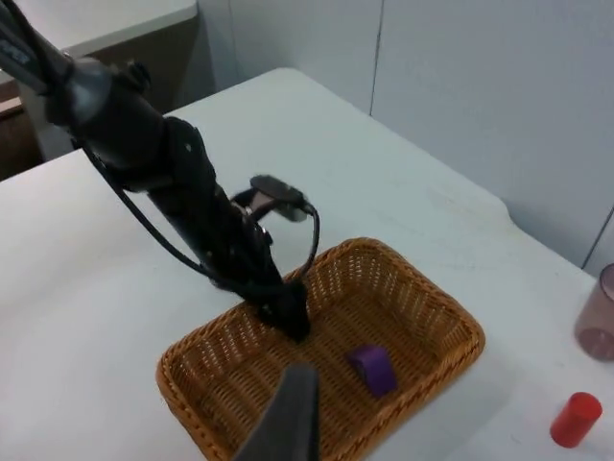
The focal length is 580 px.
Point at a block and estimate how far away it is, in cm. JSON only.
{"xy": [371, 368], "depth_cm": 60.1}
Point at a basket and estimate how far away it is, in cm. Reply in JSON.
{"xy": [460, 326], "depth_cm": 61.1}
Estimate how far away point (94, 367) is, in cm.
63.4
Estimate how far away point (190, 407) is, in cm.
53.5
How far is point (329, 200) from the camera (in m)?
0.837
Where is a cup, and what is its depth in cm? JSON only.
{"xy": [596, 311], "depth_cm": 62.4}
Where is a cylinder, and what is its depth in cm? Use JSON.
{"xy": [576, 420], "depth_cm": 55.0}
